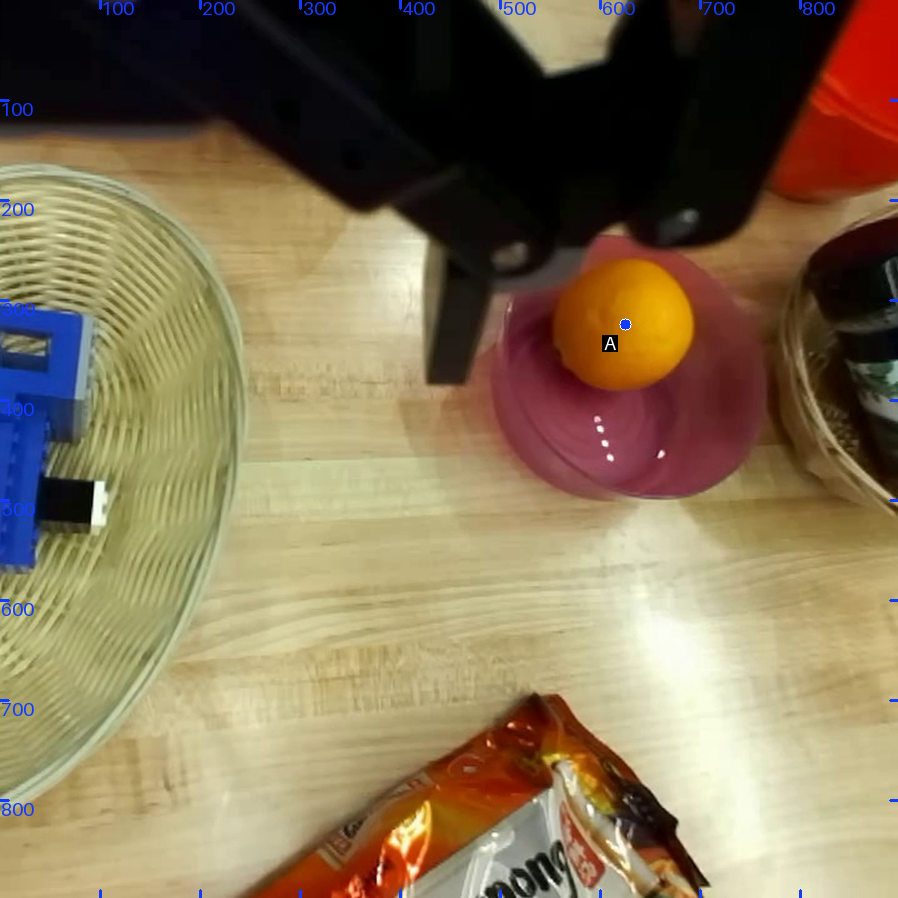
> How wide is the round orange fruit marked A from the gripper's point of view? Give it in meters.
around 0.057 metres
